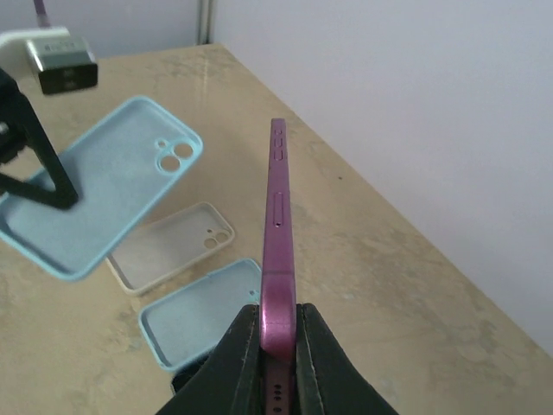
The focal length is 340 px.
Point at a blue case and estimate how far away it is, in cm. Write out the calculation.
Location: (119, 172)
Edge pixels: (26, 255), (167, 111)
Size in pixels = √((167 - 26)² + (255 - 111)²) = 202 px
Actual size ≈ 15.0 cm
Depth = focal length × actual size / size in pixels = 340 × 15.0 / 202 = 25.2 cm
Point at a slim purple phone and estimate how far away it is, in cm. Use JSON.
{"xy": [277, 304], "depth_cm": 7.9}
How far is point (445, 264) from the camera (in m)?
0.514
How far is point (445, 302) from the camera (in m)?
0.471
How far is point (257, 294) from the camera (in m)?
0.412
